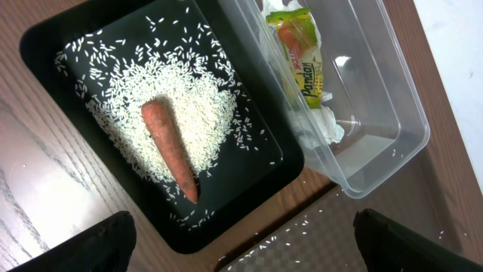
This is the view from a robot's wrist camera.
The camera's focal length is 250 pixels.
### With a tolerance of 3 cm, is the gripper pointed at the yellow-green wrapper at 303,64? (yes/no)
No

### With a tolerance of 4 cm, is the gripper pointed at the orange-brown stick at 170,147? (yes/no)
No

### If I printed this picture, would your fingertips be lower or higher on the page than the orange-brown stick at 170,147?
Lower

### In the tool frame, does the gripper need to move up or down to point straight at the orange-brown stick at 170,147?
Down

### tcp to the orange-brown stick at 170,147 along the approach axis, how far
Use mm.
164 mm

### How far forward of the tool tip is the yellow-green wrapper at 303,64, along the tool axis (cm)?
22 cm

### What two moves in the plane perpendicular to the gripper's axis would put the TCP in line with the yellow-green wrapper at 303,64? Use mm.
Right 70 mm, up 21 mm

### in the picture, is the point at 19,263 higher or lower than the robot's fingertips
Lower

